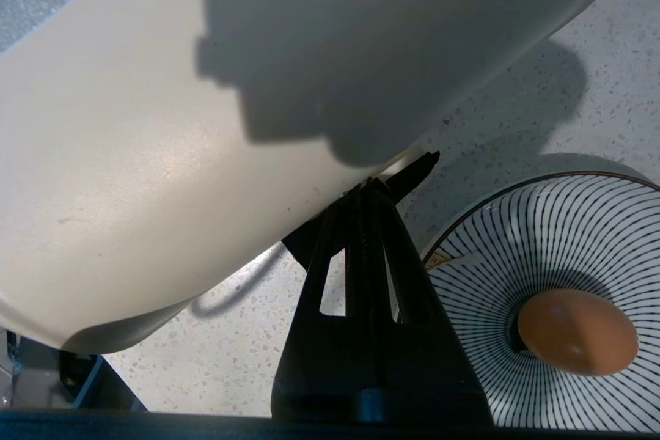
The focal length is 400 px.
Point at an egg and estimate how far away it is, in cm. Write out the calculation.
Location: (579, 333)
Endpoints: (565, 370), (591, 293)
Span in pixels = √((591 - 565)² + (370 - 293)²) = 81 px
Real span ≈ 4.0 cm
Distance = focal length · real span / span in pixels = 400 · 4.0 / 81 = 19.8 cm
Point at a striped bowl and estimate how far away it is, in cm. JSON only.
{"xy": [592, 233], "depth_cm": 21.0}
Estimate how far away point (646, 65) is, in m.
0.209
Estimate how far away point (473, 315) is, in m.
0.220
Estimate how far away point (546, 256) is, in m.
0.212
